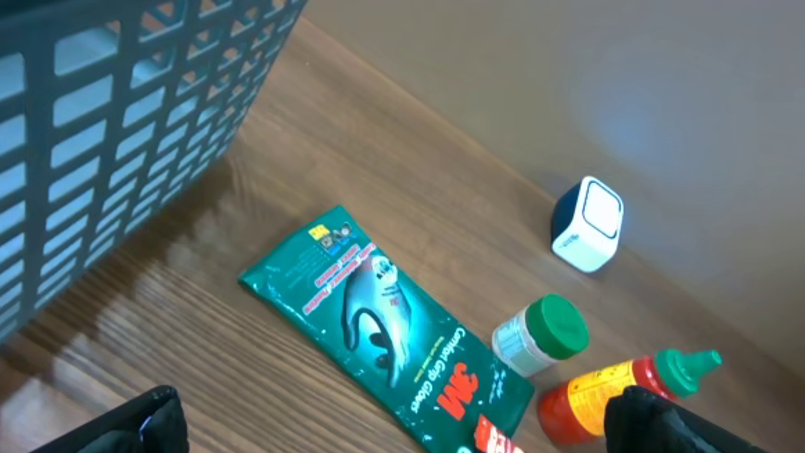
1. Must the end effector translate rightward to align with the bottle at (542, 337)?
a: No
b: Yes
b
2. I'm trying to aim at the grey grid — tell me the sideways and up/down shift.
a: right 14.7 centimetres, then up 2.0 centimetres
b: left 14.7 centimetres, then up 2.0 centimetres
b
3. Depth estimate for the grey grid, please.
a: 12.3 centimetres
b: 20.0 centimetres
c: 53.4 centimetres
d: 32.7 centimetres
b
4. Before grasping the pack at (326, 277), does the gripper need to go left?
a: Yes
b: No
a
